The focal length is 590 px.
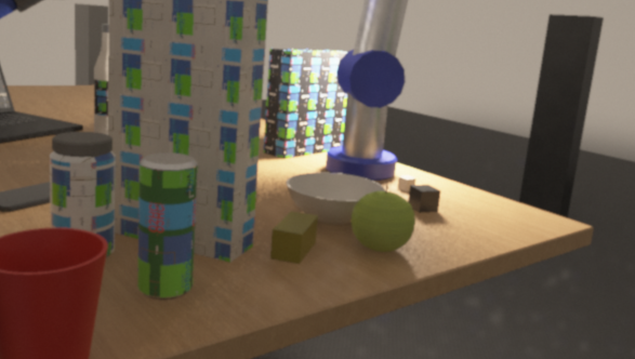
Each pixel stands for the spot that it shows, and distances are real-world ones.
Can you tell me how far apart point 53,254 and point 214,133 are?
21.8cm

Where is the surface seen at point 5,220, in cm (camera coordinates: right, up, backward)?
(-38.8, -5.0, -72.8)

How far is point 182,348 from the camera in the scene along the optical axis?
0.489 metres

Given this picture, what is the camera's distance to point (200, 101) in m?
0.630

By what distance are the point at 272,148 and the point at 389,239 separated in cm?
52.8

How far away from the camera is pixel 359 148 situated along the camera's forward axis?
1063mm

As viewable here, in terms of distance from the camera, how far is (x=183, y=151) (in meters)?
0.652

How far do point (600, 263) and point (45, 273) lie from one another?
2.466 meters

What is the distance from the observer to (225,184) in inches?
25.22

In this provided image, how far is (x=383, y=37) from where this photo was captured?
101.1 centimetres

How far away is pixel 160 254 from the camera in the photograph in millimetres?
548

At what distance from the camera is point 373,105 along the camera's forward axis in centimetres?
102.5

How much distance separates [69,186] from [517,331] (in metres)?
1.575

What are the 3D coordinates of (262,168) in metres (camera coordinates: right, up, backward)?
(-0.102, 0.021, -1.078)
